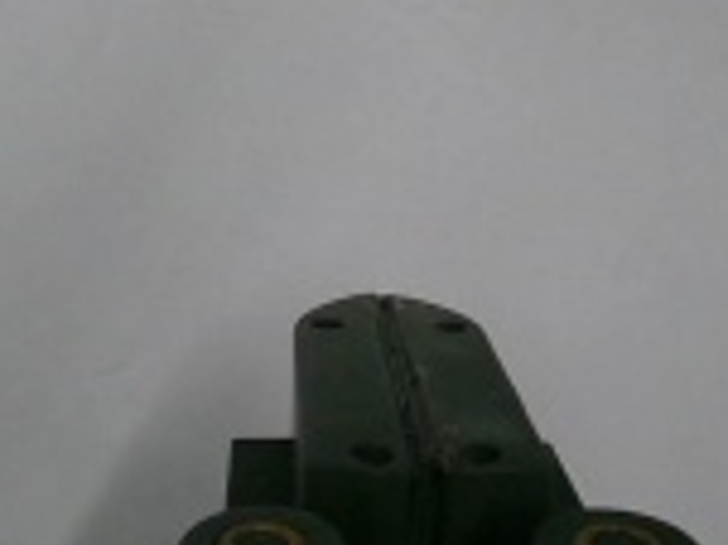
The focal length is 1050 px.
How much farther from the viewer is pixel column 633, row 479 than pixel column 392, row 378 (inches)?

1.4 inches.

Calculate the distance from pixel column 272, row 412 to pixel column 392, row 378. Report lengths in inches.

1.3 inches.

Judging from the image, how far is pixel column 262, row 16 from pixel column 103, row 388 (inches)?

2.3 inches.

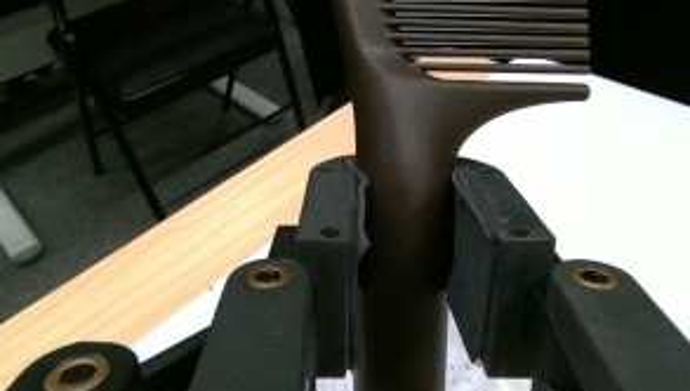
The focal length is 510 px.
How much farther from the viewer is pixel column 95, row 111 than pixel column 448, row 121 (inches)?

56.8 inches.

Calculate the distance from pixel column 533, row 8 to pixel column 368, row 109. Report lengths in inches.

1.5 inches.

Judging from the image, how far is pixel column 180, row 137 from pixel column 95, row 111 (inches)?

10.2 inches.

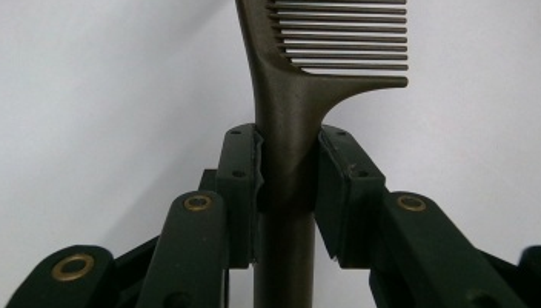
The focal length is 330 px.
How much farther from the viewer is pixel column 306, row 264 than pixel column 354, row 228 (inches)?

0.8 inches.

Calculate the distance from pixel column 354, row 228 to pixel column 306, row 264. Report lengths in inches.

1.1 inches.

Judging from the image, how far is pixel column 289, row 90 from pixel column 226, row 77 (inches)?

3.3 inches.

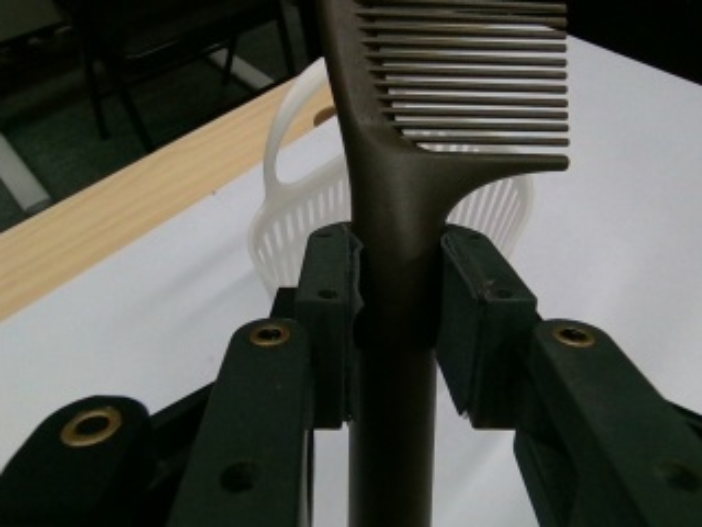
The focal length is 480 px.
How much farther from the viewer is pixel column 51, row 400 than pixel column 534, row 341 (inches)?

7.1 inches.

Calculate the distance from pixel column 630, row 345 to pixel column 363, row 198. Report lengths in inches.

9.5 inches.

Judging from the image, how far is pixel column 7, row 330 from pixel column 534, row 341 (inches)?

12.3 inches.

